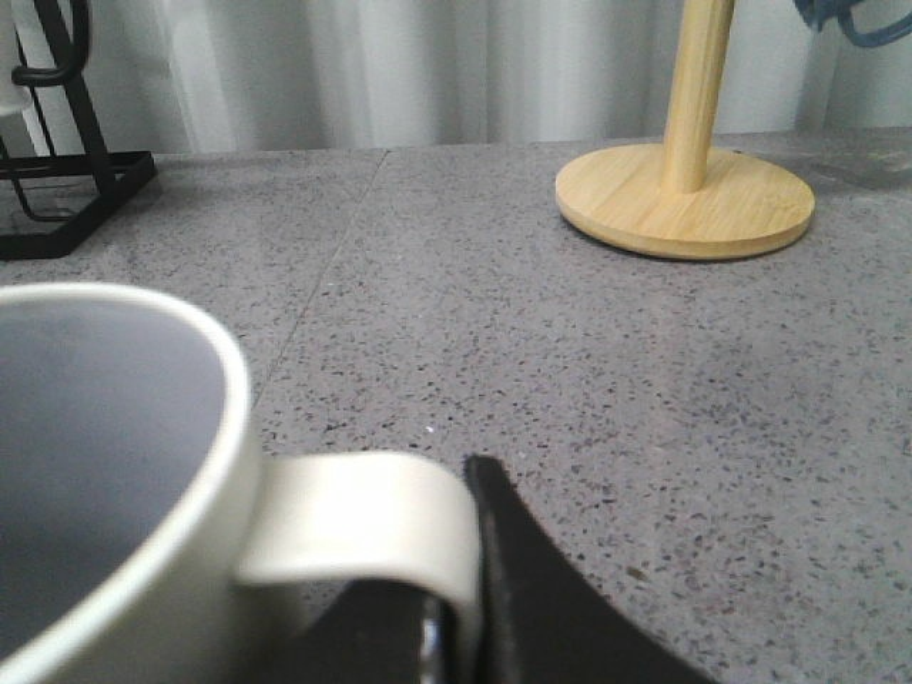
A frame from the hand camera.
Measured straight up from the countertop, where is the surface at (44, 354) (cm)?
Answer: about 8.6 cm
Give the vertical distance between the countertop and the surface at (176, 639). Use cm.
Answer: about 8.1 cm
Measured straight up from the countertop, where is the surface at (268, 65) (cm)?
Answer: about 5.1 cm
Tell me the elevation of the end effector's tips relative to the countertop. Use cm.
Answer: about 5.0 cm
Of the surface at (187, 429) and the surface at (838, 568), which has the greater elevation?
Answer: the surface at (187, 429)
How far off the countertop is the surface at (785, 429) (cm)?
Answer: about 0.0 cm
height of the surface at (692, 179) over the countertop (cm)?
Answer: about 2.0 cm
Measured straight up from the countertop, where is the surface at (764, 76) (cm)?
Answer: about 3.2 cm
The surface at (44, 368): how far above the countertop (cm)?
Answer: about 8.4 cm
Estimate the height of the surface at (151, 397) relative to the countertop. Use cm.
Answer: about 7.9 cm
